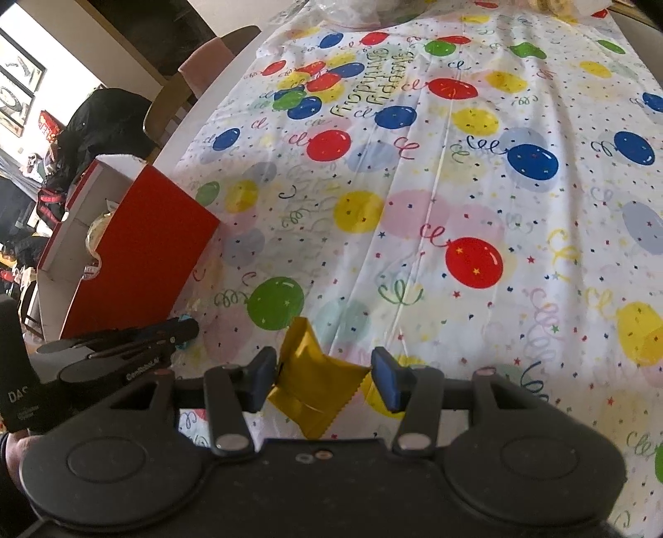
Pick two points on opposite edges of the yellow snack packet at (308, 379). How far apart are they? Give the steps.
True size ≈ 3.9 cm
Opposite edges: (279, 357), (343, 407)
Size in the image = √((343 - 279)² + (407 - 357)²) = 81 px
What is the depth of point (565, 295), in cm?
15.5
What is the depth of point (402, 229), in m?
0.221
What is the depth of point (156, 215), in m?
0.238
